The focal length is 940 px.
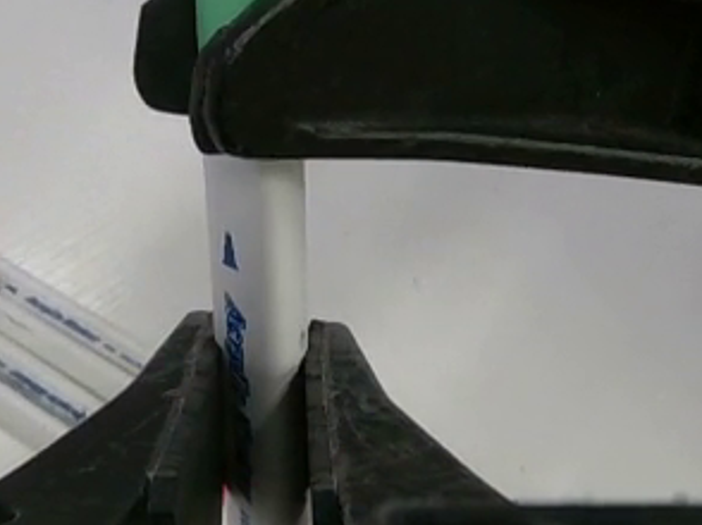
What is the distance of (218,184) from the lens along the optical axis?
115 mm

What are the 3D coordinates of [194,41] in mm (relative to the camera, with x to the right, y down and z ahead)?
(-19, -26, 110)

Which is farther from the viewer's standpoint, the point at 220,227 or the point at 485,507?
the point at 220,227

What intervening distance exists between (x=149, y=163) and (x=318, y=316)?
105 mm

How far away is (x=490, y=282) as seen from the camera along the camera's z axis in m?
0.507

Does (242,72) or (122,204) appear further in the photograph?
(122,204)

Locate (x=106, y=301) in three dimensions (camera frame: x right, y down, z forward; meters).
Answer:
(-0.101, 0.016, 0.380)

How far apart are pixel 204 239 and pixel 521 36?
31.3 centimetres

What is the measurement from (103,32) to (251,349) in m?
0.336

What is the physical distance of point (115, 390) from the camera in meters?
0.363

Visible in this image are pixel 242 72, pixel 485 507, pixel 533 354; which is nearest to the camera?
pixel 485 507

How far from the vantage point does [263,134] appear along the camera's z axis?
0.106 metres

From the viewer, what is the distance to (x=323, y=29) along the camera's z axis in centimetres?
10.4

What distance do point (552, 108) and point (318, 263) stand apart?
327mm

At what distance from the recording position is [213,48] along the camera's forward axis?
0.335 ft

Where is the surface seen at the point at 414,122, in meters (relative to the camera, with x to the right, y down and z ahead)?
(0.008, -0.017, 0.114)

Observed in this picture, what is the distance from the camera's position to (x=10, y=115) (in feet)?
1.255

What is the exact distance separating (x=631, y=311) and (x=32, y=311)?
35.8 centimetres

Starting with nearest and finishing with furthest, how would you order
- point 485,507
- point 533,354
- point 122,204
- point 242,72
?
point 485,507, point 242,72, point 122,204, point 533,354

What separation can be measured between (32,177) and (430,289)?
206 mm

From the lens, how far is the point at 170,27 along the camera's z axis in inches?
4.35

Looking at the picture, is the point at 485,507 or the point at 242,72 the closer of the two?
the point at 485,507

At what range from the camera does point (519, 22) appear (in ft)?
0.376
